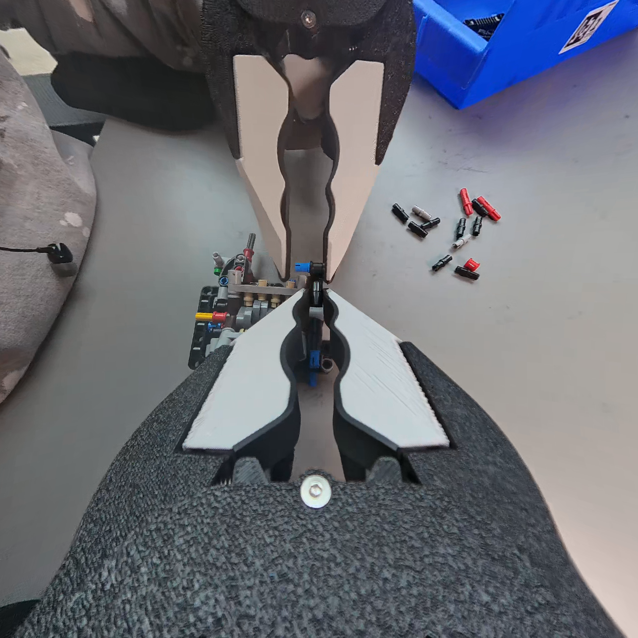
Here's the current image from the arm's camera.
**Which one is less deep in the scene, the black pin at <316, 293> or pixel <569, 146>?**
The black pin at <316, 293>

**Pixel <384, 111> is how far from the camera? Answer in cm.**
13 cm

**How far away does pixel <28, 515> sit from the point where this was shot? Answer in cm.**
15 cm

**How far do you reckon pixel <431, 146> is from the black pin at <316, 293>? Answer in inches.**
8 in

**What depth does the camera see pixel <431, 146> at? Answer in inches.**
9 in

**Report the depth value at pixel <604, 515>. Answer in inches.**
6 in

